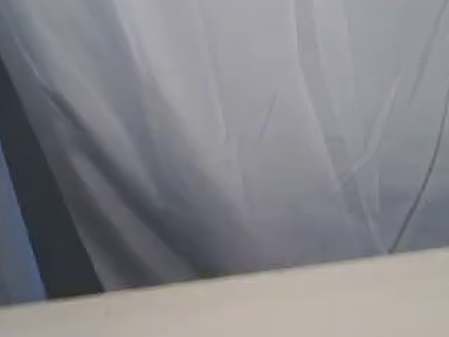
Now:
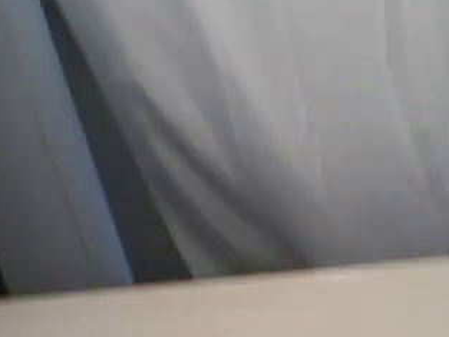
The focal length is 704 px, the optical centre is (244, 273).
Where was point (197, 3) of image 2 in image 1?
[115, 9]
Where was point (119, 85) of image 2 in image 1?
[38, 95]
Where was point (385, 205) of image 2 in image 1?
[303, 215]
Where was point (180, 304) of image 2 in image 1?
[93, 298]
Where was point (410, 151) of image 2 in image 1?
[326, 159]
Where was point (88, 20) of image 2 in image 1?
[6, 27]
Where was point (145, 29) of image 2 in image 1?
[64, 36]
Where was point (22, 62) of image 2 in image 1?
out of view
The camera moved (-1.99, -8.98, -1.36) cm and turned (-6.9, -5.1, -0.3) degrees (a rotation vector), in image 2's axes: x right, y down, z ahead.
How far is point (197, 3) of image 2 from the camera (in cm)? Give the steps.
Same point in image 1: (115, 9)
Lens distortion: small
Corrected for the turn = (115, 9) rotated by (6.9, 5.1, 0.3) degrees = (175, -89)
Parallax in y = -89 - 3 = -92 px
Pixels from centre = -89 - 273 = -362 px
Depth = (focal length · move down - pixels from centre · move ahead) / parallax = (704 · (-8.98) - (-362) · (-1.36)) / (-92) = (-6321.92 - 492.32) / (-92) = -6814.24 / (-92) = 74.1 cm
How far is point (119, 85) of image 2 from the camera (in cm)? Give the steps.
Same point in image 1: (38, 95)
Lens distortion: small
Corrected for the turn = (38, 95) rotated by (6.9, 5.1, 0.3) degrees = (99, 6)
Parallax in y = 6 - 85 = -79 px
Pixels from centre = 6 - 273 = -267 px
Depth = (focal length · move down - pixels from centre · move ahead) / parallax = (704 · (-8.98) - (-267) · (-1.36)) / (-79) = (-6321.92 - 363.12) / (-79) = -6685.04 / (-79) = 84.6 cm
